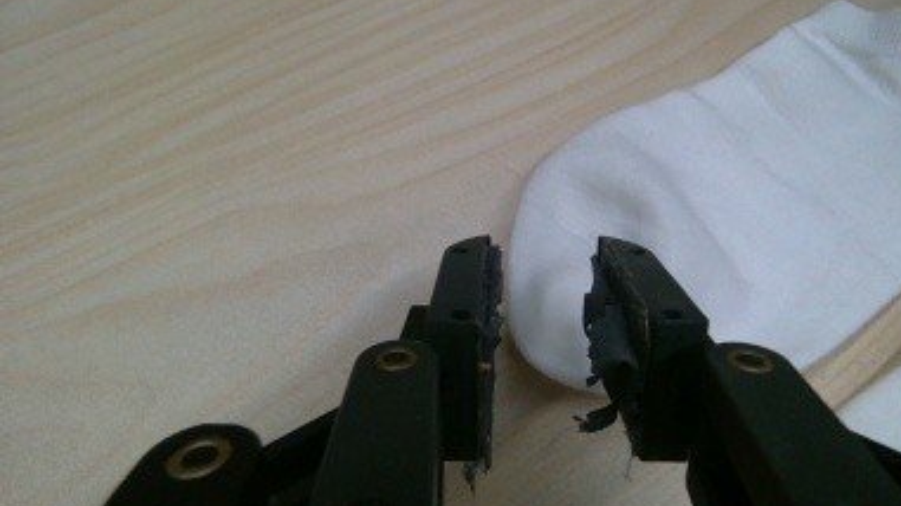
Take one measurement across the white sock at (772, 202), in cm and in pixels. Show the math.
True span ≈ 8.5 cm
Opposite edges: (710, 81), (843, 340)
Apparent span = sqrt((843 - 710)^2 + (340 - 81)^2) = 291 px
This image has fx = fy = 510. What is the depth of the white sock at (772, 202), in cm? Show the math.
Distance = focal length * true span / apparent span = 510 * 8.5 / 291 = 14.9 cm
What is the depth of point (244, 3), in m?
0.154
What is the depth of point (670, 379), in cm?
6.9
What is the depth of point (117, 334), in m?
0.108
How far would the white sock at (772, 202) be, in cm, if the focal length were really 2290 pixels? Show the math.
Distance = focal length * true span / apparent span = 2290 * 8.5 / 291 = 66.9 cm
